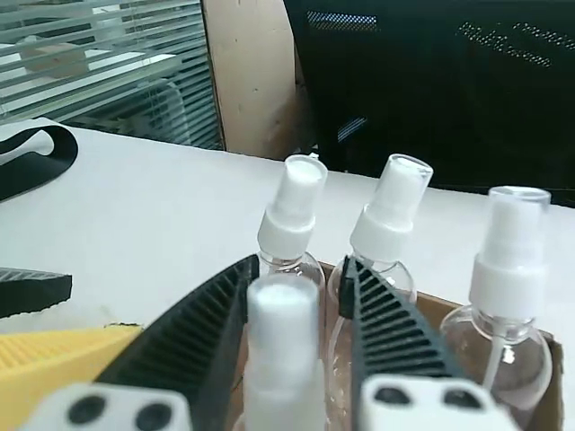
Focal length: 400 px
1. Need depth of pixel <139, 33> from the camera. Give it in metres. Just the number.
0.909
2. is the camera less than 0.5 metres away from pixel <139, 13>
No
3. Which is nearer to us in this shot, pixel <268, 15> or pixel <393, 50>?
pixel <393, 50>
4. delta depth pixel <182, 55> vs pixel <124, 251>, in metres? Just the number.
0.646
